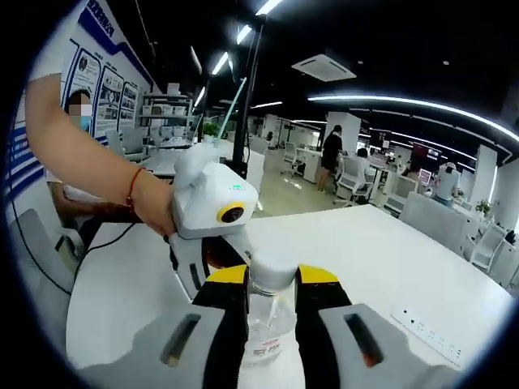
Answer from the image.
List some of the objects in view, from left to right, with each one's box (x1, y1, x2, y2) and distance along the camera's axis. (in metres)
white office chair: [281, 142, 305, 176], 4.691 m
white office chair: [332, 169, 376, 207], 2.659 m
white office chair: [335, 156, 359, 199], 2.783 m
white office chair: [384, 176, 418, 214], 1.876 m

